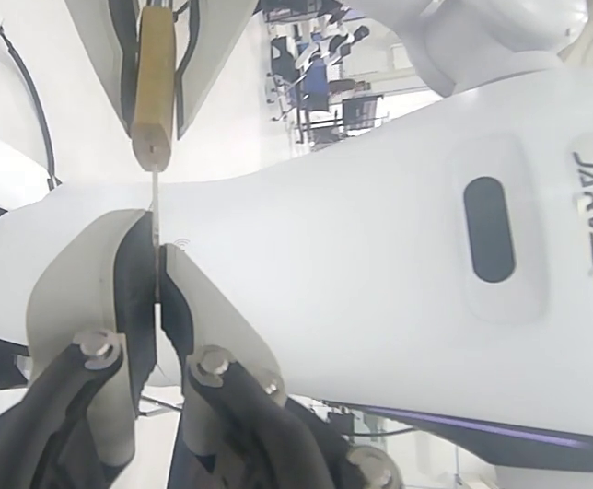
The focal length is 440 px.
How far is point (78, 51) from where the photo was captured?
151.8 centimetres

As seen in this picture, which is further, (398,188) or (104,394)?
(398,188)

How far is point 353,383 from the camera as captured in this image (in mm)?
356

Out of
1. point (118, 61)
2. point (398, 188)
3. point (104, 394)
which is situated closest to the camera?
point (104, 394)

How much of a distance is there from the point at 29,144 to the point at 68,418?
4.615ft

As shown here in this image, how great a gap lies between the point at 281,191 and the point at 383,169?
0.081 m

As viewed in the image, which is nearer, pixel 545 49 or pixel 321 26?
pixel 545 49

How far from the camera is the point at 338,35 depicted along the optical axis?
16.416 ft

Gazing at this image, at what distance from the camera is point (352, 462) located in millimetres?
80

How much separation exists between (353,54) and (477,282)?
541.6 cm

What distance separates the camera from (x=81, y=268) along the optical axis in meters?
0.093

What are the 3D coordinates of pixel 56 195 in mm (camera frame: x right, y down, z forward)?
(-247, -52, 420)

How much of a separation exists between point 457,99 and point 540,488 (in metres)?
0.288

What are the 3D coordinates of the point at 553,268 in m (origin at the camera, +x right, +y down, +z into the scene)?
(0.146, 0.014, 0.298)

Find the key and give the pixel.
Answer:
(155, 203)

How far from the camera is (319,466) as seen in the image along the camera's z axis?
0.244 feet

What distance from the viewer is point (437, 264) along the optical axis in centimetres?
32.7

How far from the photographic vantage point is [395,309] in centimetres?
33.0
